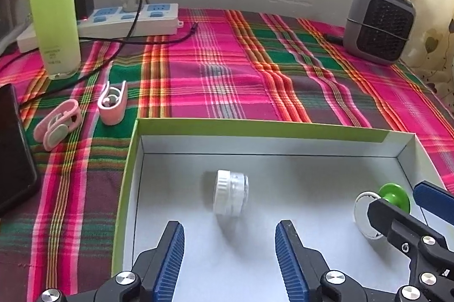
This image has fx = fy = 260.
Would you mind estimating how wide the small white jar is?
-> 20 mm
As seen in the photo, which lies farther from the camera: the plaid cloth or the shallow box?
[1] the shallow box [2] the plaid cloth
-> [2] the plaid cloth
Estimate depth: the small white jar.
[1] 151 mm [2] 71 mm
-> [1] 151 mm
